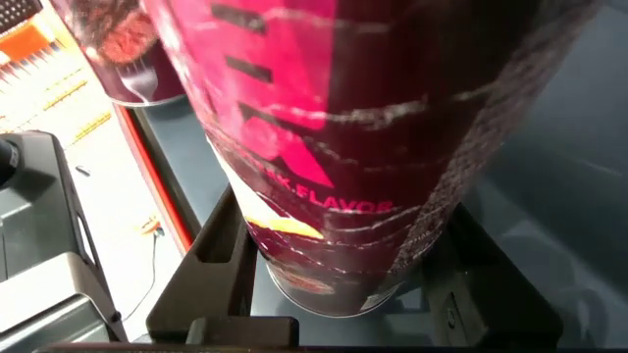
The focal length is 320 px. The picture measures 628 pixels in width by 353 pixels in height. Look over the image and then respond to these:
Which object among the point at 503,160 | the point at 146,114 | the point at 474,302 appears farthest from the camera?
the point at 146,114

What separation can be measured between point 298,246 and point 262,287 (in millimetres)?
92

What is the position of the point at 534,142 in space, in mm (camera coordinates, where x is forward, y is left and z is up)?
(172, -120, 18)

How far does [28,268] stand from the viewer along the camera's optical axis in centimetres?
32.0

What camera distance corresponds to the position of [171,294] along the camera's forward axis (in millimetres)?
75

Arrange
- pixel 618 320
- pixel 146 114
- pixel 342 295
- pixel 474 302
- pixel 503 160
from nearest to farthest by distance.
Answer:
pixel 474 302 < pixel 342 295 < pixel 618 320 < pixel 503 160 < pixel 146 114

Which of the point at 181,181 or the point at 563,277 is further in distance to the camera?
the point at 181,181

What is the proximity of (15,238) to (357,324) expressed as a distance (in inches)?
15.23

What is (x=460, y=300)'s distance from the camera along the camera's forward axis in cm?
7.9

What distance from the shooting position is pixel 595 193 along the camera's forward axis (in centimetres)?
15.4

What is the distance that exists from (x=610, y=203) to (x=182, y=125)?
24.0 cm

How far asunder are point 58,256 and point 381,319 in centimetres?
34.3

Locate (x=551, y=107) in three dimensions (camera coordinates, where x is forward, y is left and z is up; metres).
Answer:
(0.179, -0.135, 0.039)

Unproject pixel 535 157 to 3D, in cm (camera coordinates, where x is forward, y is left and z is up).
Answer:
(16.8, -11.8, 1.0)

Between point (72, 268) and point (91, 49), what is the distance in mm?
247

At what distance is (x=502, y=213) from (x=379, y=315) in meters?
0.080

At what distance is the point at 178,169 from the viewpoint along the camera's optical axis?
195mm

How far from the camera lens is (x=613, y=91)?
0.176 meters

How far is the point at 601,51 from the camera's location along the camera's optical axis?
189 millimetres

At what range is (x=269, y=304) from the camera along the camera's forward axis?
0.152 metres

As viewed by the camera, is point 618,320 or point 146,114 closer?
point 618,320

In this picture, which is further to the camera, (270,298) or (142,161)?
(142,161)

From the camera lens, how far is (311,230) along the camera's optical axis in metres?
0.066
